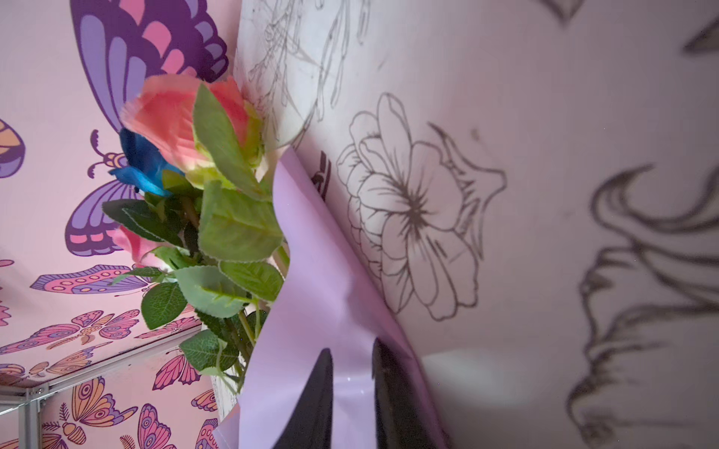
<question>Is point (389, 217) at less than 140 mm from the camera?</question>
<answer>Yes.</answer>
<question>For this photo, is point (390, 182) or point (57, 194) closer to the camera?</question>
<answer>point (390, 182)</answer>
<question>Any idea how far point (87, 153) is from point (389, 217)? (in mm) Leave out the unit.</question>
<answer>293</answer>
